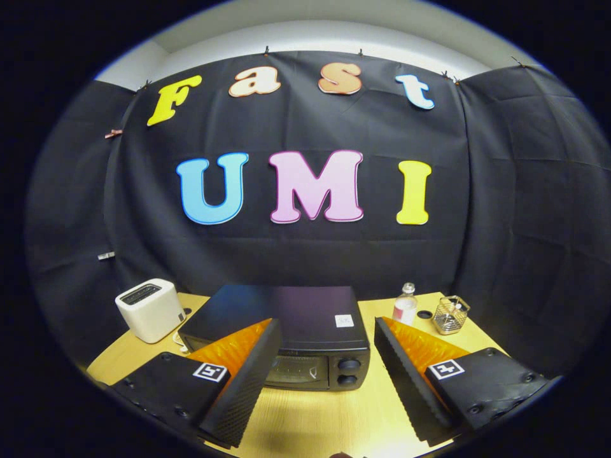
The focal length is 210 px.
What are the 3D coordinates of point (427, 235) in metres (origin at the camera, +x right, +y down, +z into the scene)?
(0.587, 0.032, 0.887)

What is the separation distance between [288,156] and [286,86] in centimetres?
43.7

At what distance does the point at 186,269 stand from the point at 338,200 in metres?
0.77

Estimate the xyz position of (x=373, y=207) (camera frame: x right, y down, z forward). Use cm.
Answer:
(28.9, -11.0, 85.7)

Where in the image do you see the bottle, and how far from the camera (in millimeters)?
[405, 305], 490 millimeters

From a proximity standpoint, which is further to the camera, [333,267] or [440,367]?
[333,267]

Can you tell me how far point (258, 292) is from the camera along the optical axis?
1.529 feet

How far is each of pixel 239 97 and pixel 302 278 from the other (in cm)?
102.3

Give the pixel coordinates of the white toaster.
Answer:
(149,310)

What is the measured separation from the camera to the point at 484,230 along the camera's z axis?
756mm

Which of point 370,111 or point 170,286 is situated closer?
point 170,286

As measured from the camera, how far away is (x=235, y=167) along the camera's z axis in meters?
0.81

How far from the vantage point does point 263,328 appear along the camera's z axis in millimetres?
128

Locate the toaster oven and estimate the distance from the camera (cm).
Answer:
[294, 337], 29.4 cm

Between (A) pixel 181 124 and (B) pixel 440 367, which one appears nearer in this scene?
(B) pixel 440 367

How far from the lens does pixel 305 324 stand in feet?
1.08

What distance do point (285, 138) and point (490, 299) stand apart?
51.76 inches

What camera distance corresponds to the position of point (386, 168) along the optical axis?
839mm

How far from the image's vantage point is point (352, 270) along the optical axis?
88.3cm

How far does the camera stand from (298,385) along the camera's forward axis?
29.5cm
